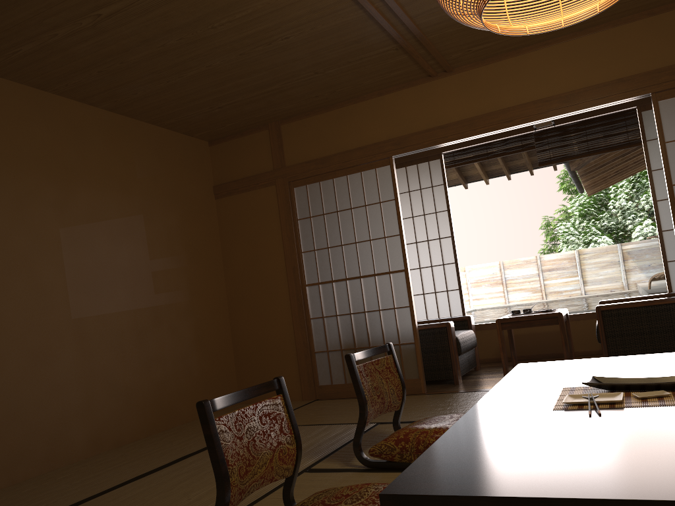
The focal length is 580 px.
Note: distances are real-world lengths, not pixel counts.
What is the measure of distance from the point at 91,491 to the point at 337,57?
310 cm

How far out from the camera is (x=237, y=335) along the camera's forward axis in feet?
17.8

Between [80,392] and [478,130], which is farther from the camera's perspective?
[478,130]

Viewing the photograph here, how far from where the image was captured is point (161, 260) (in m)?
4.78

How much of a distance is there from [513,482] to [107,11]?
3.06 meters

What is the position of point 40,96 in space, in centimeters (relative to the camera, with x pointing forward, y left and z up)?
(397, 202, 114)

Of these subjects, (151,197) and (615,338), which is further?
(151,197)

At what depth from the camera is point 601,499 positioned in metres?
1.10

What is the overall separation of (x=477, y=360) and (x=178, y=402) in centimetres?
277

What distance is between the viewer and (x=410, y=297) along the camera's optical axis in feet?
15.5

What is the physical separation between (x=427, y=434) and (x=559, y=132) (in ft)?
14.0

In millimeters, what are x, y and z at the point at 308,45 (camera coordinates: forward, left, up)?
(3832, 188, 1440)

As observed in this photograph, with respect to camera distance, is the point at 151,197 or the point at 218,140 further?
the point at 218,140

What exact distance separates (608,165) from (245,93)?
19.8 ft

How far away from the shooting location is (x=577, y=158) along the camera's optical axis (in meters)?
5.79

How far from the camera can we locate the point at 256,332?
5.35 m

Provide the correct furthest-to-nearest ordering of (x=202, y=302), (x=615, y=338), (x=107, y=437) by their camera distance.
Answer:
(x=202, y=302) > (x=615, y=338) > (x=107, y=437)

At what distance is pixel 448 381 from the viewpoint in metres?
5.12

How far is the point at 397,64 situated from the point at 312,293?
5.01 m

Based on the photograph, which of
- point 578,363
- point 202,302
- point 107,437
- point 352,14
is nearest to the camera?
point 578,363

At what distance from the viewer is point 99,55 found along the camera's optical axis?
3594 millimetres

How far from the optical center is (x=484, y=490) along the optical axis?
4.03 feet

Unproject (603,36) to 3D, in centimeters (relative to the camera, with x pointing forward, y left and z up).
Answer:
(410, -187, 160)
